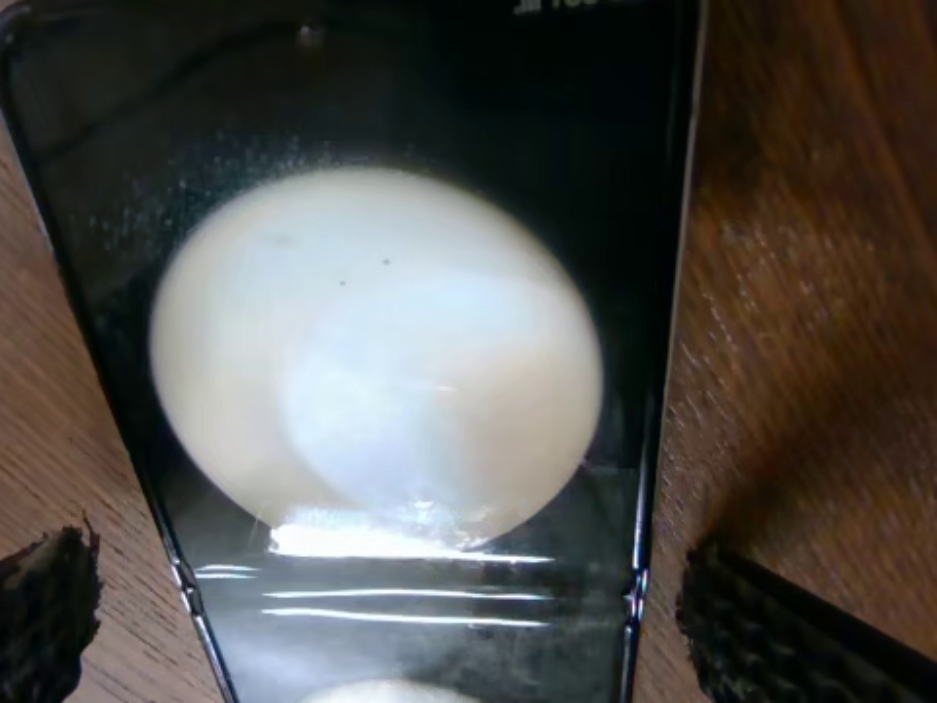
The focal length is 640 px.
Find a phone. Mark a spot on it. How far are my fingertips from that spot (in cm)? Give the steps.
Where the fingertips would meet: pixel (396, 576), depth ≈ 9.5 cm
Phone: pixel (522, 98), depth ≈ 6.7 cm
Ahead = object depth - fingertip depth = 6.7 - 9.5 = -2.8 cm
Right of the fingertips ≈ 1.3 cm
Down from the fingertips ≈ -6.0 cm
Distance = √(ahead² + right² + down²) = √((-2.8)² + 1.3² + (-6.0)²) = 6.7 cm
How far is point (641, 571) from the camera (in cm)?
9.6
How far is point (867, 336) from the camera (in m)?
0.08
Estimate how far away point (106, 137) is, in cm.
7.4
